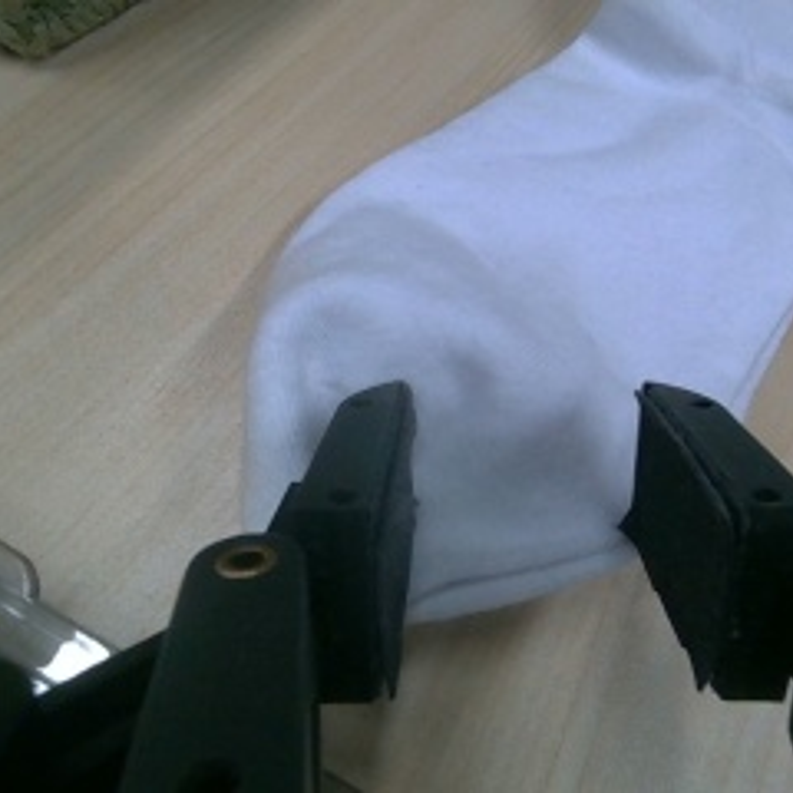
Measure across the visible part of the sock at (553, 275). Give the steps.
Actual span ~ 7.5 cm
Endpoints: (394, 153), (709, 395)
Apparent span = sqrt((709 - 394)**2 + (395 - 153)**2) = 397 px
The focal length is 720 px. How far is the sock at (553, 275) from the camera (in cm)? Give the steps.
Depth = focal length * actual span / apparent span = 720 * 7.5 / 397 = 13.6 cm
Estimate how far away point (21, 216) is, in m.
0.120
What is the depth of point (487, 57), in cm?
17.4
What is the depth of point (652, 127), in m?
0.172
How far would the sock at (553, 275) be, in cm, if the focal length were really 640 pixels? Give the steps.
Depth = focal length * actual span / apparent span = 640 * 7.5 / 397 = 12.1 cm
